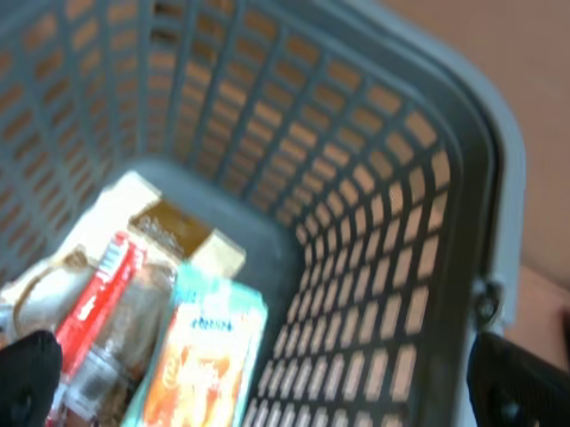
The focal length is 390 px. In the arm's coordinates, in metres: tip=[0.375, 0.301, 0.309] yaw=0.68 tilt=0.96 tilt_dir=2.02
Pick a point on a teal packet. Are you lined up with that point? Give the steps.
Teal packet: pixel (190, 395)
Where the gripper would land, going straight down: (175, 383)
Error right in the picture ≈ 0.009 m
Error up in the picture ≈ -0.006 m
Picture right, in the arm's axes = (cos(yaw), sin(yaw)) = (cos(0.68), sin(0.68)) = (0.778, 0.629)
Picture up, in the arm's axes = (-sin(yaw), cos(yaw)) = (-0.629, 0.778)
Move = error right * picture right + error up * picture up = 0.009 * (0.778, 0.629) + (-0.006) * (-0.629, 0.778) = (0.011, 0.001) m
Target = tip + move = (0.375, 0.301) + (0.011, 0.001) = (0.386, 0.302) m
Distance to move = sqrt(0.011^2 + 0.001^2) = 0.011 m
Lined up (within 0.02 m)? 0.011 < 0.02, so yes
